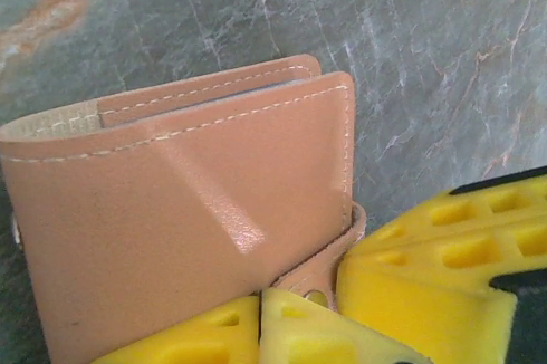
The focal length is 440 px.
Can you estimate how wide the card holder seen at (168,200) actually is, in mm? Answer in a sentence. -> The card holder seen at (168,200) has a width of 43 mm.
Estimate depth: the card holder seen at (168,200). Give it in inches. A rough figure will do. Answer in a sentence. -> From the viewpoint of this photo, the card holder seen at (168,200) is 3 in away.
